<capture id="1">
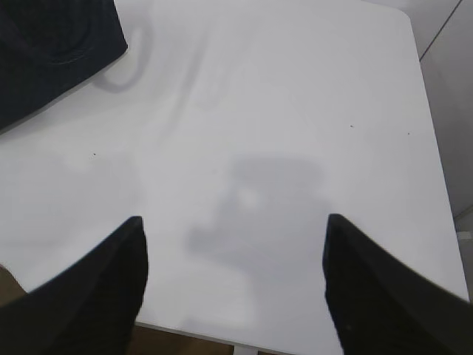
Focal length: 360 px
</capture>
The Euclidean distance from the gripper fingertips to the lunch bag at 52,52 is 32 centimeters.
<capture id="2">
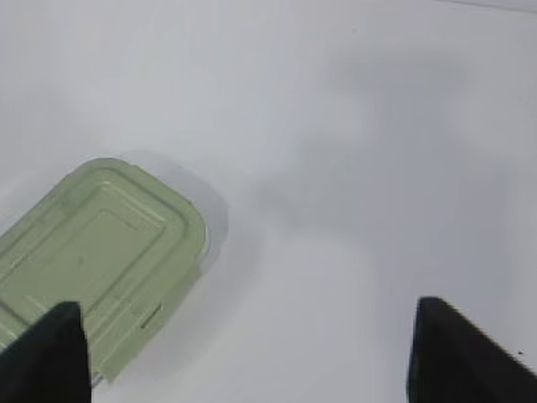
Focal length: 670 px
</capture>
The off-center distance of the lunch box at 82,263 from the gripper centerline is 9 centimeters to the left.
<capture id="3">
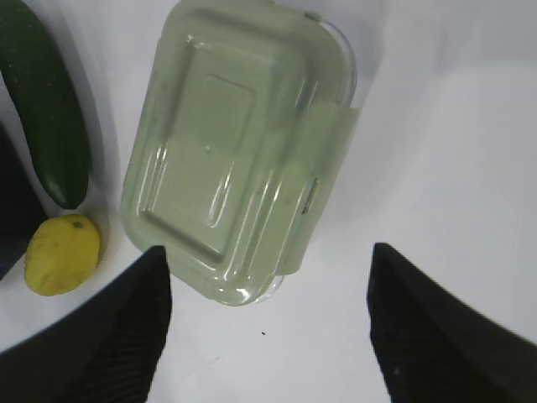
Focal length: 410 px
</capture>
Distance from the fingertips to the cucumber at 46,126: 24 centimeters.
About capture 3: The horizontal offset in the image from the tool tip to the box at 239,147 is 1 centimeter to the left.
